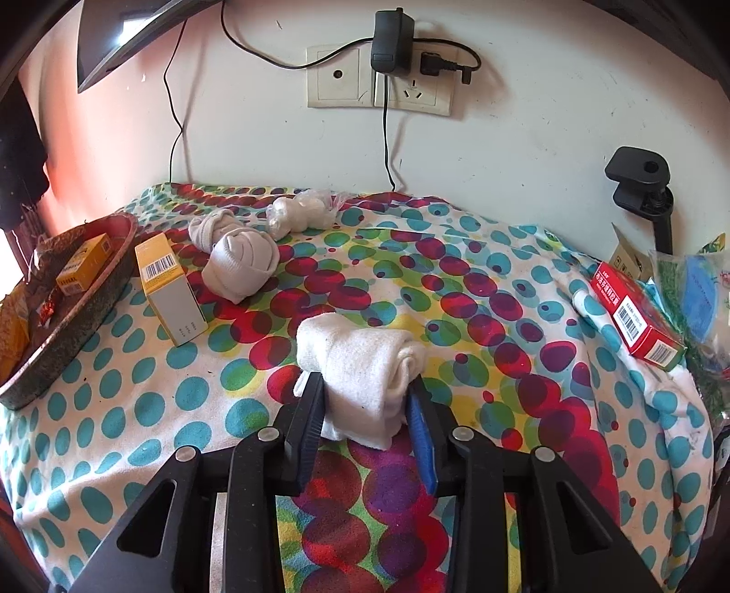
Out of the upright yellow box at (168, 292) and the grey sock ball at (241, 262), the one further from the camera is the grey sock ball.
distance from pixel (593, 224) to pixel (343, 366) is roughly 355 mm
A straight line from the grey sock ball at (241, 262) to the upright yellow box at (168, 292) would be 54 mm long.
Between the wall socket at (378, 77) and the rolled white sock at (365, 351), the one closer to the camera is the rolled white sock.
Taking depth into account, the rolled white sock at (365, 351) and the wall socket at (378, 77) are 291 mm apart.
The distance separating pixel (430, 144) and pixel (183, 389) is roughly 329 mm.
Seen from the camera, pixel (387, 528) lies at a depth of 98 mm.
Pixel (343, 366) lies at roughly 111 mm from the camera.
